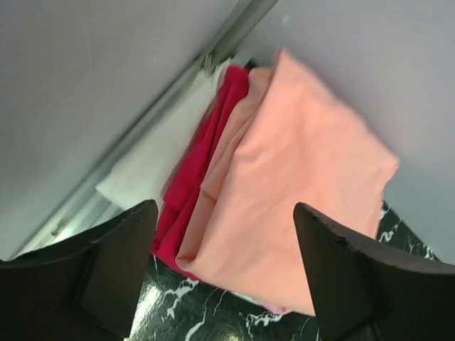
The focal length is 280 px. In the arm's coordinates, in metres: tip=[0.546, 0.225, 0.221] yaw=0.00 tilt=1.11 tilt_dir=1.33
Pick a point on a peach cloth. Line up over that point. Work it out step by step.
Peach cloth: at (307, 149)
Where the gripper would land: (164, 216)
Offset right in the picture: about 0.126 m
Offset up in the picture: about 0.068 m
Picture right, in the arm's axes = (cos(yaw), sin(yaw)) = (cos(0.00), sin(0.00)) = (1.000, 0.000)
Picture up, in the arm's axes = (-sin(yaw), cos(yaw)) = (0.000, 1.000)
Move = offset right * picture right + offset up * picture up = 0.126 * (1.000, 0.000) + 0.068 * (0.000, 1.000) = (0.126, 0.068) m
Goal = tip + move = (0.546, 0.225) + (0.126, 0.068) = (0.672, 0.293) m
Distance to move = sqrt(0.126^2 + 0.068^2) = 0.143 m
Lined up before moving (within 0.02 m)? 0.143 >= 0.02, so no
